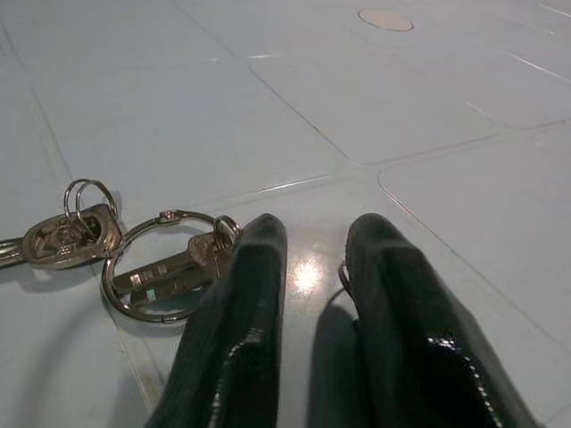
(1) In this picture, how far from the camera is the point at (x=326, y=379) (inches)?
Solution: Somewhere near 3.4 in.
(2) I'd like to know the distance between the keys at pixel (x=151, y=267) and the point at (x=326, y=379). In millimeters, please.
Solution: Roughly 57 mm.
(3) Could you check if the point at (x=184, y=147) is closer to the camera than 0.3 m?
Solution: yes
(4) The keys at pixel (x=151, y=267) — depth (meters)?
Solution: It's roughly 0.105 m from the lens.
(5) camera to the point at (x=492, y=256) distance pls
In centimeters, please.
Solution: That's 12.7 cm.
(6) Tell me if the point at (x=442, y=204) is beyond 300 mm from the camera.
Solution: no
